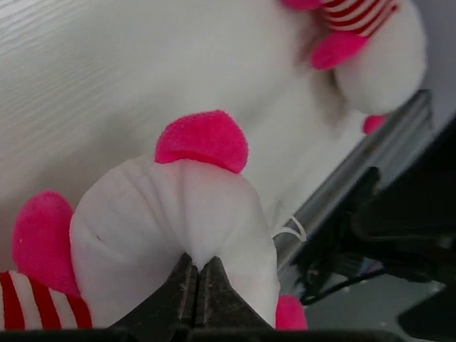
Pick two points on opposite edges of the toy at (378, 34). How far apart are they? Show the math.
True size ≈ 12.1 cm
Endpoints: (313, 66), (419, 15)
Size in the image = sqrt((419 - 313)^2 + (66 - 15)^2) = 118 px
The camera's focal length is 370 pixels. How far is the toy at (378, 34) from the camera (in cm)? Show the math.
Distance from the camera = focal length * true size / size in the image = 370 * 12.1 / 118 = 37.9 cm
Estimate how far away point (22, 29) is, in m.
0.200
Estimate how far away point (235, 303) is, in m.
0.091
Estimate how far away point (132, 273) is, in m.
0.147
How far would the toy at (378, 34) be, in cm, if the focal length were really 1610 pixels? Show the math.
Distance from the camera = focal length * true size / size in the image = 1610 * 12.1 / 118 = 165.1 cm
